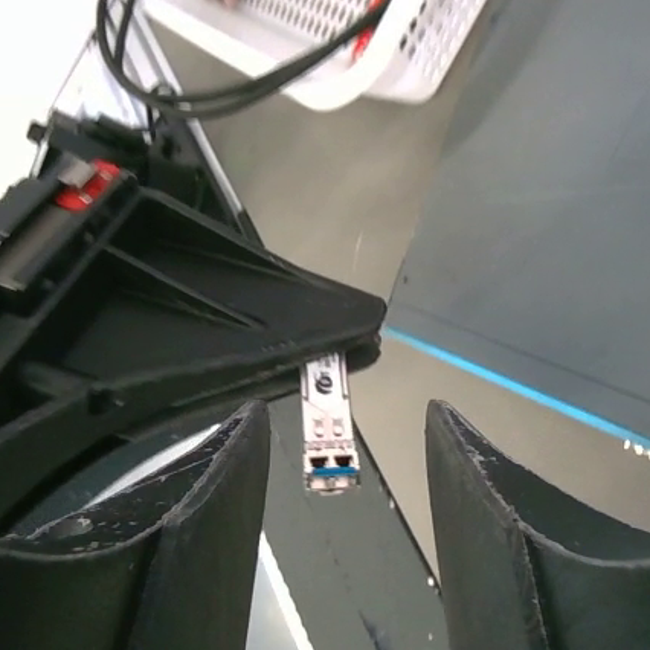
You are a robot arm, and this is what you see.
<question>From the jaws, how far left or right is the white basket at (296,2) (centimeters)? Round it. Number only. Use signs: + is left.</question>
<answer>+5</answer>
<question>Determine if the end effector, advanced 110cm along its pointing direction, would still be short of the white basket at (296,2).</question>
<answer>no</answer>
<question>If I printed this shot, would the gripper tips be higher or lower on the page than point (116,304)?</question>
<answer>lower</answer>
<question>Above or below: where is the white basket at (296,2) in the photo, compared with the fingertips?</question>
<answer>above</answer>
